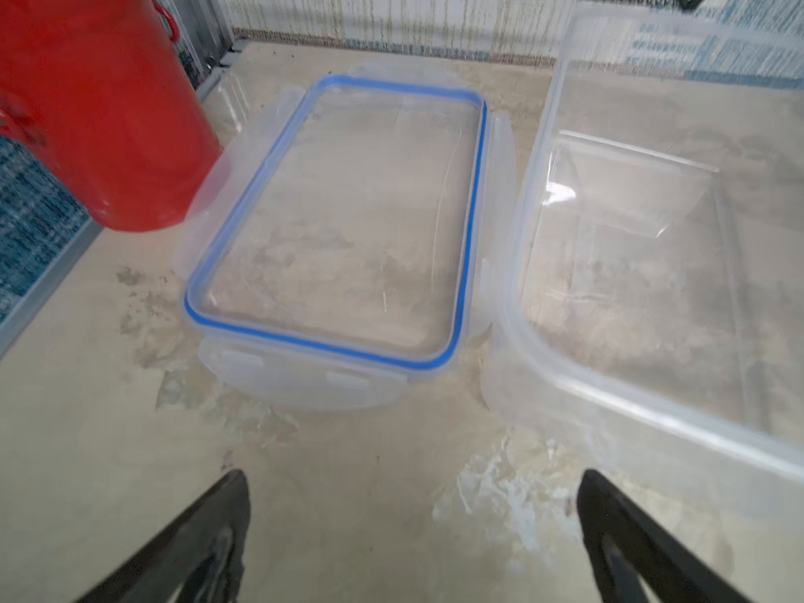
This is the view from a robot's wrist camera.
Relative to the gripper, the blue-rimmed lid located at x=335, y=267 is on the left.
In the camera picture, the jaws need to travel toward the blue-rimmed lid located at x=335, y=267 by going up.
Ignoring sideways offset, the blue-rimmed lid located at x=335, y=267 is ahead of the fingertips along the gripper's axis by 4.8 in.
